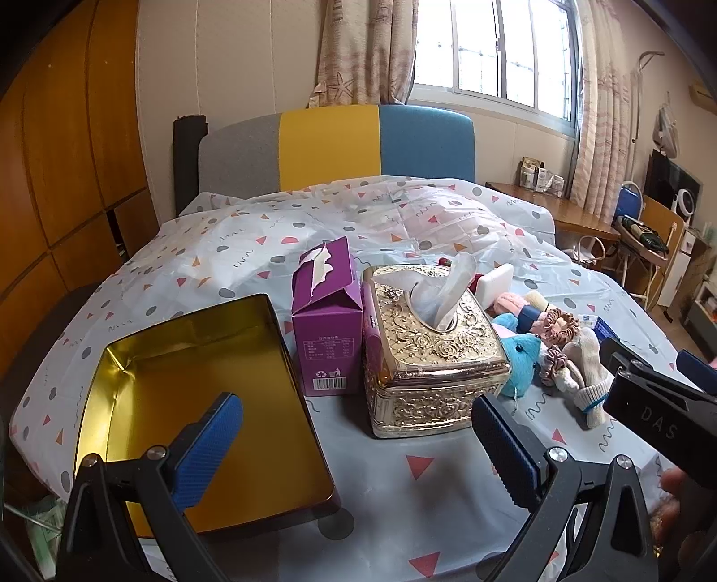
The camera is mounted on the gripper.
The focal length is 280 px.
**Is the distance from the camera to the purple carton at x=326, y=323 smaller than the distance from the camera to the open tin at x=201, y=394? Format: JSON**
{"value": true}

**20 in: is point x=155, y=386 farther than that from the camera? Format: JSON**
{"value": false}

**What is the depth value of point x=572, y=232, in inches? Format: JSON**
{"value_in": 33.1}

